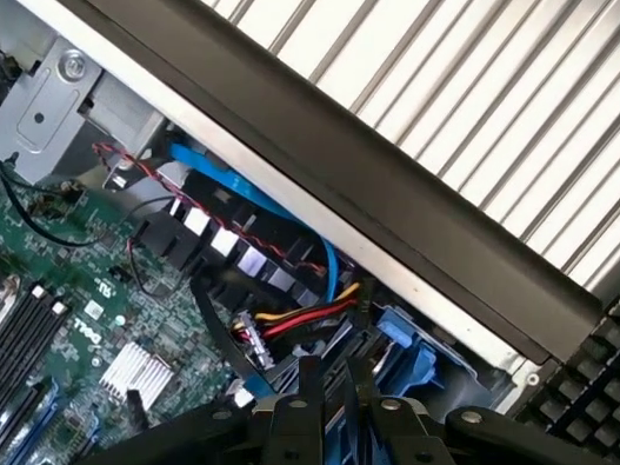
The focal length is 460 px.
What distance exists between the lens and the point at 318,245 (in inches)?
10.30

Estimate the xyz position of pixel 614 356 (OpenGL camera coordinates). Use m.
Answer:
(0.215, -0.087, -0.327)

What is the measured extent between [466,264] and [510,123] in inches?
8.38

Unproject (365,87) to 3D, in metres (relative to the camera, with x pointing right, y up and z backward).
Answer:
(0.043, 0.113, -0.364)

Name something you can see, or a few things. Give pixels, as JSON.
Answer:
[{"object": "blue carrier", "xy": [407, 350]}]

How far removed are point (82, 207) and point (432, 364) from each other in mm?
290

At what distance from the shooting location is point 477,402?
0.725ft

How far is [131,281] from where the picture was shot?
0.36 meters

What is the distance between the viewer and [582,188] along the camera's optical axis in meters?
0.36

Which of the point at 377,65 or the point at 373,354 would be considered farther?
the point at 377,65

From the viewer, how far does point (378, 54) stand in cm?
36.2

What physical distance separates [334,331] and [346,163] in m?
0.09

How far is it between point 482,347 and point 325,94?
0.412ft

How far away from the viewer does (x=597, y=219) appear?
356 mm

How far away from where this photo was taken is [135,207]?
34.4 centimetres

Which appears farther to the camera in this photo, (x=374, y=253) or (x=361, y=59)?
(x=361, y=59)

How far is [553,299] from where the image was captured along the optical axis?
0.625 feet

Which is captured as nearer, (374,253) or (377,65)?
(374,253)
